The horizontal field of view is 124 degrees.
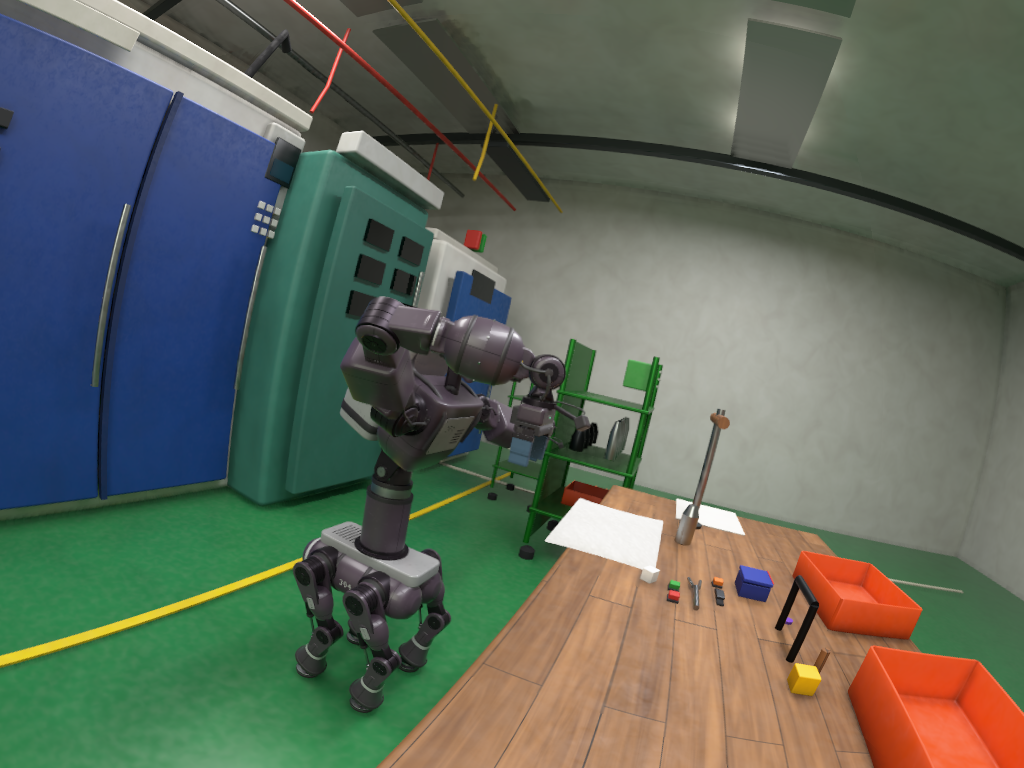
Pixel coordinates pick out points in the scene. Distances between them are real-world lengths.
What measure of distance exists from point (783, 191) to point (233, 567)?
664.7 cm

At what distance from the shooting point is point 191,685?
3.794ft

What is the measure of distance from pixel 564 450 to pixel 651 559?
1836mm

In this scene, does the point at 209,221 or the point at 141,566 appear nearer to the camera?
the point at 141,566

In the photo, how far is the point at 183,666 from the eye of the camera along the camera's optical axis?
1226 millimetres

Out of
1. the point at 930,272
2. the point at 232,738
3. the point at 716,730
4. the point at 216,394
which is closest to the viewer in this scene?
the point at 716,730

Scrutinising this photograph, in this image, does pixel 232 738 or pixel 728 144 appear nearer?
pixel 232 738

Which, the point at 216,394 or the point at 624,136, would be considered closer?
the point at 216,394

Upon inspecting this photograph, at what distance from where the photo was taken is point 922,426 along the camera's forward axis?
4886 millimetres

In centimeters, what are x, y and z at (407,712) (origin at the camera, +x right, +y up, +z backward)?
(-38.7, -121.6, -142.6)

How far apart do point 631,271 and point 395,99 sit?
3947mm

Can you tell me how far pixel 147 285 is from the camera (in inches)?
78.40

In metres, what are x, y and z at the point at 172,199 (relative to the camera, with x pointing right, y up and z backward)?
(-1.863, 1.012, -1.986)

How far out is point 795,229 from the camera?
5595 mm

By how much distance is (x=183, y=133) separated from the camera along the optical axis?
6.229 feet

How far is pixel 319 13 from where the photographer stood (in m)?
3.251

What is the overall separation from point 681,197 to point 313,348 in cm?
558.1

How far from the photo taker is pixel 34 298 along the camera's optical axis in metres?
1.373

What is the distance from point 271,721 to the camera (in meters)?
1.161

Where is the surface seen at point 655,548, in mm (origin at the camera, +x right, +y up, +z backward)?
(516, -591, -1575)

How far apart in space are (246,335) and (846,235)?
7.189 metres

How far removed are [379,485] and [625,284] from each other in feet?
18.497

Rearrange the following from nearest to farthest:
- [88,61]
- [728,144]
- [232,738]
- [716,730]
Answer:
[716,730], [232,738], [88,61], [728,144]
